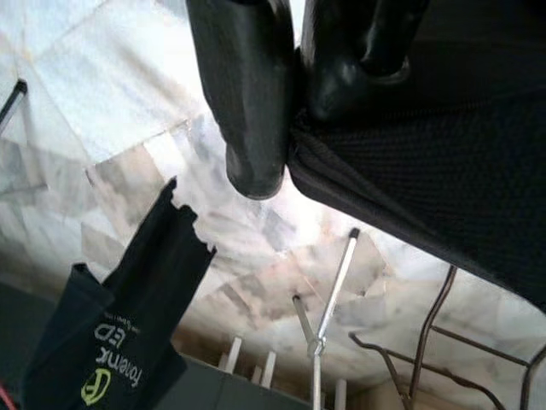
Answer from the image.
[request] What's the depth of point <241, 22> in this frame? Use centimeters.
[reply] 8.3 cm
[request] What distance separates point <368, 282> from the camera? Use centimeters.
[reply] 121.6 cm
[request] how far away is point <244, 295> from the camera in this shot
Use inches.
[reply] 58.1 in
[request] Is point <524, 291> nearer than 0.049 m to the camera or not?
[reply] no
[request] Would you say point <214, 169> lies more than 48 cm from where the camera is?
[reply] yes
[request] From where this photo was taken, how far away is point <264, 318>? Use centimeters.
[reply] 156.7 cm
